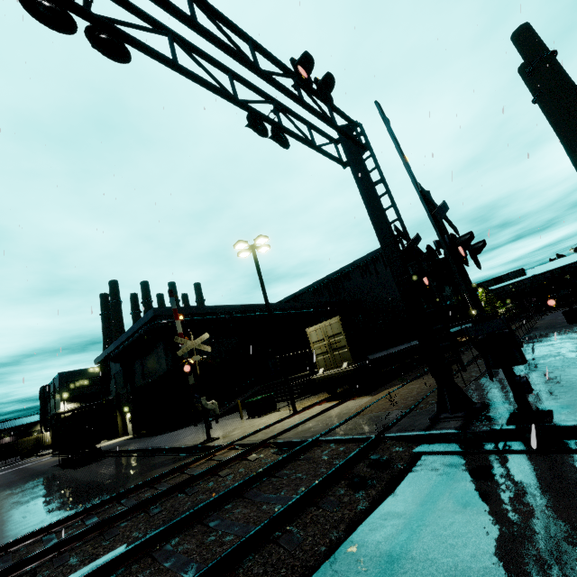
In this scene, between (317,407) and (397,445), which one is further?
(317,407)

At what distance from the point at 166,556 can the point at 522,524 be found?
16.5 feet

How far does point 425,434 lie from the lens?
6.31 meters

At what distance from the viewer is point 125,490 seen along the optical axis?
841cm

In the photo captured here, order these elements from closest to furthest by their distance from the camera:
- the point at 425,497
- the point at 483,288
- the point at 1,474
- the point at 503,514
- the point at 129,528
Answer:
1. the point at 503,514
2. the point at 425,497
3. the point at 129,528
4. the point at 1,474
5. the point at 483,288

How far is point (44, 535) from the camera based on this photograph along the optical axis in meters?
6.97

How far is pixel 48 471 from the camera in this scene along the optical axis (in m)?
22.4

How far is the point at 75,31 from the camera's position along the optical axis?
458 cm

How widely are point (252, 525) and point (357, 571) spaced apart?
86.0 inches

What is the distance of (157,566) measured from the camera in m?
4.41

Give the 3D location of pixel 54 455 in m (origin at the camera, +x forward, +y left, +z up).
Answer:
(39.25, 31.83, -22.75)

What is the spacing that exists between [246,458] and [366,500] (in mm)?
5226

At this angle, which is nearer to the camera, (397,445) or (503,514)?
(503,514)

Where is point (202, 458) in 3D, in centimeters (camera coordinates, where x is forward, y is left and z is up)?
(1020, 304, -601)

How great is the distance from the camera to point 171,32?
18.2 ft

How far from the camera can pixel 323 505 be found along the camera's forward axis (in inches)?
186

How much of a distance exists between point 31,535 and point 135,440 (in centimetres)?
2078

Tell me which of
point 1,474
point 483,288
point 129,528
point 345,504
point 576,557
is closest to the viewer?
point 576,557

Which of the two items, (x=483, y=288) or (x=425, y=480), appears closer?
(x=425, y=480)

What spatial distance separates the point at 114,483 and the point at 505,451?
13.5 meters

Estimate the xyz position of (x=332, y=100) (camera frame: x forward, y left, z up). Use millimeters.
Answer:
(7055, -1069, 4597)

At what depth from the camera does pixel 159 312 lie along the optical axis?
26.3m

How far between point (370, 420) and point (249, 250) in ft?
40.1
